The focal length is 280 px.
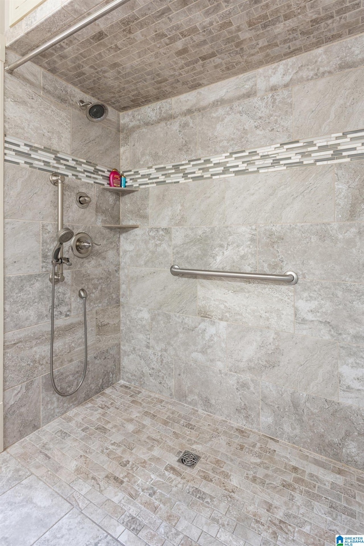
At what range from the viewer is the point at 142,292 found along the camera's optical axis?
2.12 m

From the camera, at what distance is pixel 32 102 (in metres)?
1.59

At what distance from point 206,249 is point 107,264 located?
2.56 ft

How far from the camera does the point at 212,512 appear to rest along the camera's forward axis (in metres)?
1.17

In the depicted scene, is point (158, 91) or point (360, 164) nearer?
point (360, 164)

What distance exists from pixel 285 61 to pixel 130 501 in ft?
7.47

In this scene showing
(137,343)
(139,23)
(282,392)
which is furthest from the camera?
(137,343)

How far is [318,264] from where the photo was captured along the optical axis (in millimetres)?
1475

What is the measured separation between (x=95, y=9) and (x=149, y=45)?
0.30m

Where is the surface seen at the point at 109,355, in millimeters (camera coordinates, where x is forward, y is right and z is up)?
(2164, -553, -627)

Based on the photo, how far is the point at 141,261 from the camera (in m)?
2.12

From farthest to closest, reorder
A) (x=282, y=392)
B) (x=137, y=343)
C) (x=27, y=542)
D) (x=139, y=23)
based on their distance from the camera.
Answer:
(x=137, y=343) → (x=282, y=392) → (x=139, y=23) → (x=27, y=542)

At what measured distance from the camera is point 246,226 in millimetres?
1667

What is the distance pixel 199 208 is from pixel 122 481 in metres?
1.53

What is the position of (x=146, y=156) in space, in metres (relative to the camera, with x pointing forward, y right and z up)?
(2.06, -0.26, 0.85)

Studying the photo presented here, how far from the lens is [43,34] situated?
4.50ft

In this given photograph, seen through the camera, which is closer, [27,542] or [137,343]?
[27,542]

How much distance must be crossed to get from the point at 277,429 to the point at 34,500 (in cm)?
125

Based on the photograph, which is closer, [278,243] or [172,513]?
[172,513]

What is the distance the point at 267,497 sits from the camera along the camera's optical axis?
1.24 meters

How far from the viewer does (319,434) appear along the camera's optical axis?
1492 mm

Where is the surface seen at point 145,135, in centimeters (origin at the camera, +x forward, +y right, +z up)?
(206, -26, 100)

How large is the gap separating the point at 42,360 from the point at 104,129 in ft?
5.31
